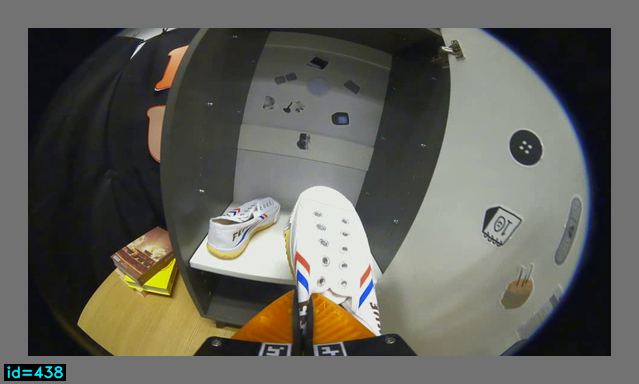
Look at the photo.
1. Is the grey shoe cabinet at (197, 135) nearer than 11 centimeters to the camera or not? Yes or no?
No.
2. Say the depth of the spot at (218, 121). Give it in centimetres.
29.2 centimeters.
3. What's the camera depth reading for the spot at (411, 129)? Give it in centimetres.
33.1 centimeters.
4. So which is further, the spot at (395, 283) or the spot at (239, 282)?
The spot at (239, 282).
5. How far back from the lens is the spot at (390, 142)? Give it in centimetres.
41.2 centimeters.
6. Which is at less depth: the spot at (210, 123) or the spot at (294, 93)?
The spot at (210, 123).
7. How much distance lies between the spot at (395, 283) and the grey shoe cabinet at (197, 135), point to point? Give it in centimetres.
38.5 centimeters.
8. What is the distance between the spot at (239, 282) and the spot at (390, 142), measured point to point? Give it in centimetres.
52.7 centimeters.
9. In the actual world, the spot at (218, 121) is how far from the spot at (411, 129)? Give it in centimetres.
35.0 centimeters.
